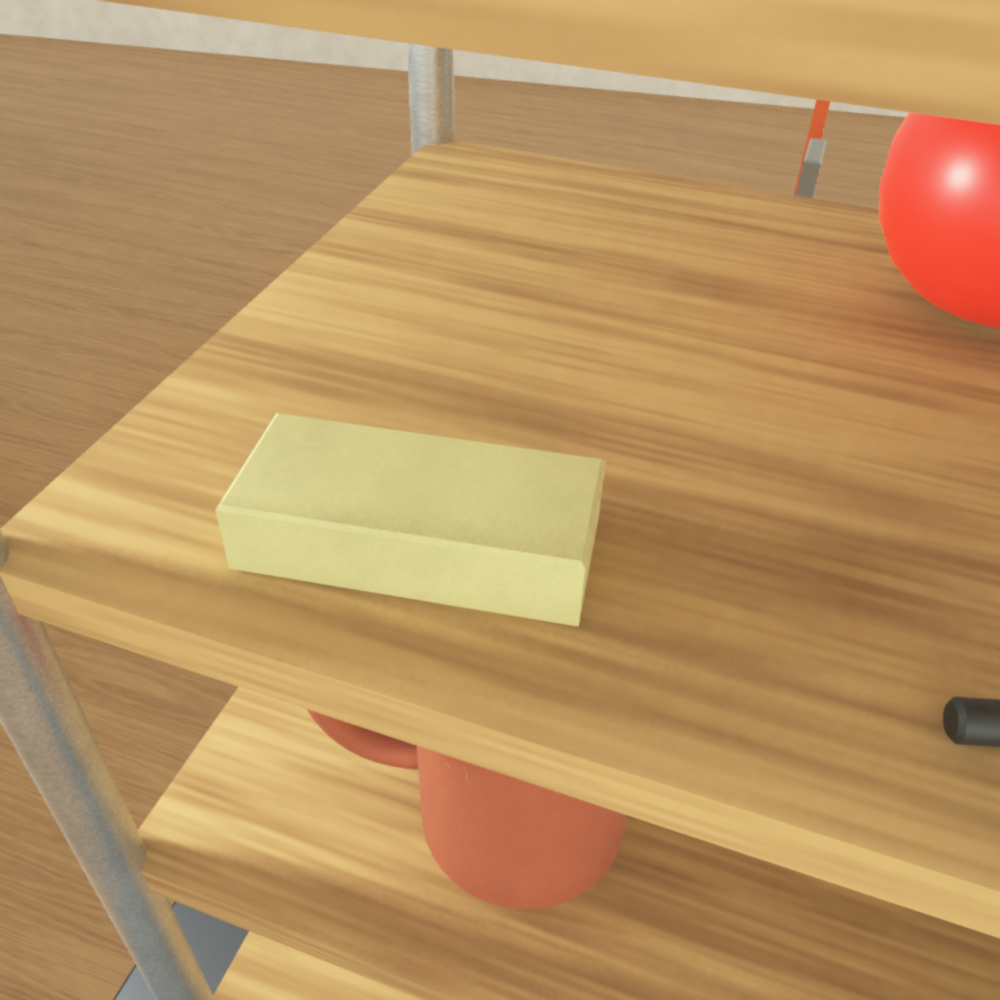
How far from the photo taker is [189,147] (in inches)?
123.35

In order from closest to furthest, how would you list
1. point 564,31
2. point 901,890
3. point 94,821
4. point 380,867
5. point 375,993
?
point 564,31, point 901,890, point 94,821, point 380,867, point 375,993

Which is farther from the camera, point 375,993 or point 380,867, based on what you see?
point 375,993

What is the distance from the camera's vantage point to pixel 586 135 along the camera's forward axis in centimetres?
327.9

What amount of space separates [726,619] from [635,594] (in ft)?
0.064

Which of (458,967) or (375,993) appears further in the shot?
(375,993)

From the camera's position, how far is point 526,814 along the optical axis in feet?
0.819

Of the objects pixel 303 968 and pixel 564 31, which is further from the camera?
pixel 303 968

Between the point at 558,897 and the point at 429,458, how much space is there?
0.153 m

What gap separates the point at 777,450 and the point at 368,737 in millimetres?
151

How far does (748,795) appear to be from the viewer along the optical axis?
0.551 ft

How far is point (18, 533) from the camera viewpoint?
0.213 meters

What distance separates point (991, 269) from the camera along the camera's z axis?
0.251 metres

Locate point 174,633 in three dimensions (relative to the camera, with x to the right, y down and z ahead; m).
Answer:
(-0.067, 0.027, 0.195)

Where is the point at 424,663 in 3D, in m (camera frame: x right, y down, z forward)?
(-0.015, 0.032, 0.188)

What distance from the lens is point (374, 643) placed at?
0.192m

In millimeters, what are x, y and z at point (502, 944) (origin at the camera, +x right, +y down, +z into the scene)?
(1, 129, 278)

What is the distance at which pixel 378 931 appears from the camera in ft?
0.918

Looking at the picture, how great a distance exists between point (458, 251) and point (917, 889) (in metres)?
0.230

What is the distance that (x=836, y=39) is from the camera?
8.7 cm

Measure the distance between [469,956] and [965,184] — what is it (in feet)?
0.822

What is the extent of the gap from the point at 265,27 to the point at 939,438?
13.374 feet

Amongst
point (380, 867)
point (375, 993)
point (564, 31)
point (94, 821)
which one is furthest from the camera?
point (375, 993)
